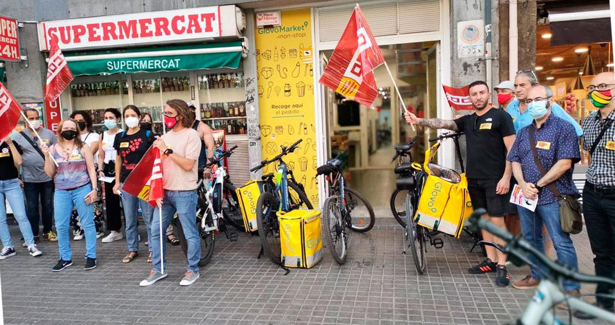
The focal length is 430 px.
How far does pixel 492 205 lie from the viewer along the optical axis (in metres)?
4.63

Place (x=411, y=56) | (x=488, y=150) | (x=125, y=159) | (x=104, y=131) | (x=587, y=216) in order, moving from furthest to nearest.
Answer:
(x=411, y=56), (x=104, y=131), (x=125, y=159), (x=488, y=150), (x=587, y=216)

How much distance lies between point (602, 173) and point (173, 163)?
4072mm

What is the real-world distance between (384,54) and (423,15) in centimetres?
301

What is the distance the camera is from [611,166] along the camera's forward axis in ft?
11.6

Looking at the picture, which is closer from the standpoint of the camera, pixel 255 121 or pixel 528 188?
pixel 528 188

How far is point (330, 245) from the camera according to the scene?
16.4 ft

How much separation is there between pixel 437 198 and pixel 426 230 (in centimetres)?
46

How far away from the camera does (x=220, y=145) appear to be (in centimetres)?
786

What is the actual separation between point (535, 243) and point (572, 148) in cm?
109

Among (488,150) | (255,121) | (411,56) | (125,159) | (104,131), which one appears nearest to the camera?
(488,150)

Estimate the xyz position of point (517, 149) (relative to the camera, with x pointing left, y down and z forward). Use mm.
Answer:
(-2037, -122, 4199)

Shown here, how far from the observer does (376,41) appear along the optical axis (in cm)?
757

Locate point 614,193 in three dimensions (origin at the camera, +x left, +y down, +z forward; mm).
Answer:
(-2495, 248, 3527)

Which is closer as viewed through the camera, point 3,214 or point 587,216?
point 587,216

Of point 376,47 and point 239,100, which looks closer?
point 376,47

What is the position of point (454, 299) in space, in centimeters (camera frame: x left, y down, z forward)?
(-141, 131, 414)

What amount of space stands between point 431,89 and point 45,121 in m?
7.53

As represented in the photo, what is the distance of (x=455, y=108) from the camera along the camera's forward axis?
6.41 meters

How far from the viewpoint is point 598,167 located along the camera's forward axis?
3635 mm

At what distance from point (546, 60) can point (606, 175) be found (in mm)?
4420

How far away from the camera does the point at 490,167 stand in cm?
460

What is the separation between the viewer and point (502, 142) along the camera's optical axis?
4.61m
